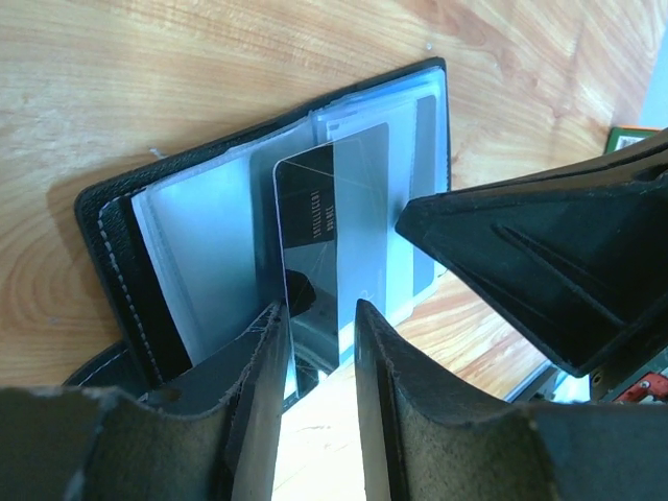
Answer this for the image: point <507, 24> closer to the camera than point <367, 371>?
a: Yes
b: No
b: No
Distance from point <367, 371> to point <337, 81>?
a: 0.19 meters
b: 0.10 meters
b: 0.10 meters
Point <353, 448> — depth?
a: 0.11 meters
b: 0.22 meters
b: 0.22 meters
